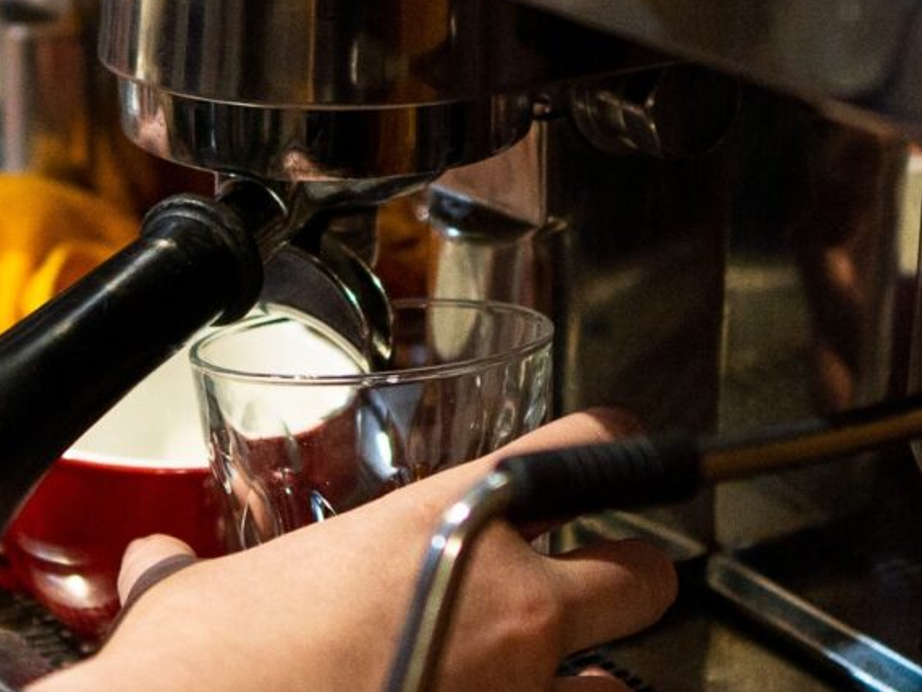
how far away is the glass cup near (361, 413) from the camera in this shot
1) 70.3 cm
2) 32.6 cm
1)
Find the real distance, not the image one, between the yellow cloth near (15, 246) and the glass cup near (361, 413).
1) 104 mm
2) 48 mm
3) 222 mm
3)
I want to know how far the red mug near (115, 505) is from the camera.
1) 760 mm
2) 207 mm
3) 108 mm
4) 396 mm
1)
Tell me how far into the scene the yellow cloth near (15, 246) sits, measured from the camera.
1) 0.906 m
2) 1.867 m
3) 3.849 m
1)
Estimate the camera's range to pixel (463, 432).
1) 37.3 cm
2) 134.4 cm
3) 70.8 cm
3)
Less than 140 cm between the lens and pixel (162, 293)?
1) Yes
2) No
1)
